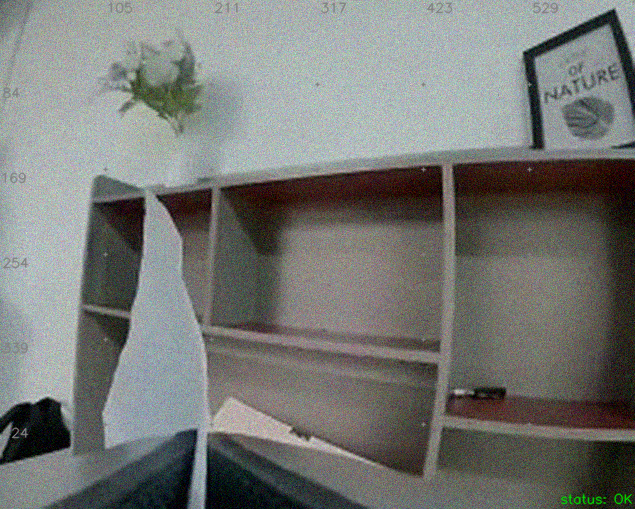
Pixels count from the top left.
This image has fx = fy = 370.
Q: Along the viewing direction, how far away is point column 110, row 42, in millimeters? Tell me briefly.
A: Point column 110, row 42 sits about 921 mm away.
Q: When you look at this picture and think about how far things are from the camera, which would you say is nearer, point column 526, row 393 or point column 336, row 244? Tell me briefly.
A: Point column 526, row 393 is in front.
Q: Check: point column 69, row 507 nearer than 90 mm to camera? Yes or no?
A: yes
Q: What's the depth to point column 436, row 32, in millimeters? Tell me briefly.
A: About 597 mm from the camera.
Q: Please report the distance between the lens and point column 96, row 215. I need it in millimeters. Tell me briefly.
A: About 650 mm.
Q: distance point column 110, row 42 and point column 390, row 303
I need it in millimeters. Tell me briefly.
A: Roughly 1098 mm.
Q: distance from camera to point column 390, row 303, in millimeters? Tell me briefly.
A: 574 mm.
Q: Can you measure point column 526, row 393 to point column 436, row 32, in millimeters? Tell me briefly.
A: 575 mm or so.
